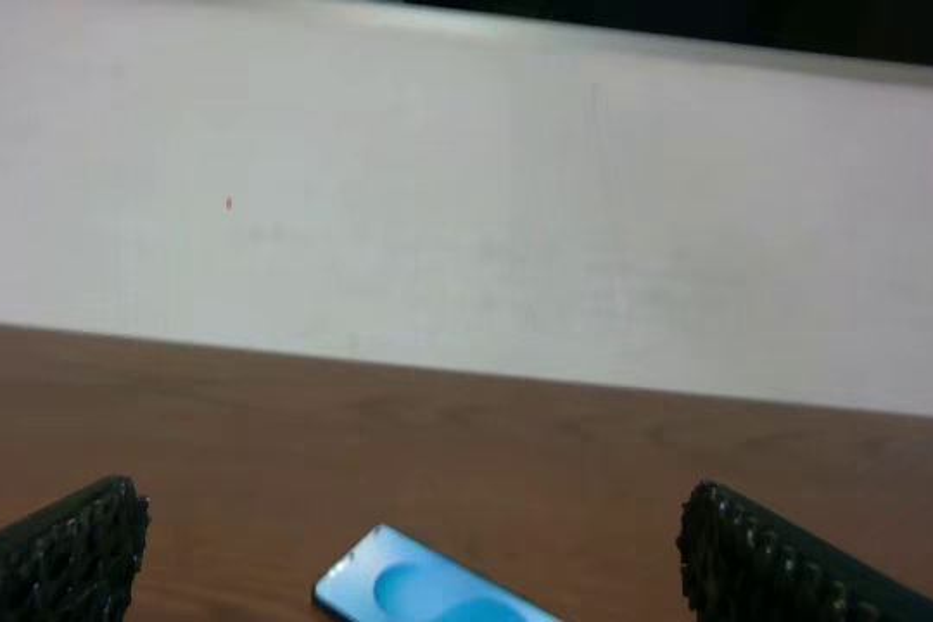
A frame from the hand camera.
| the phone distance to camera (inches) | 13.6 |
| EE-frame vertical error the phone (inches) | down: 9.0 |
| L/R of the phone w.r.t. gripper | left |
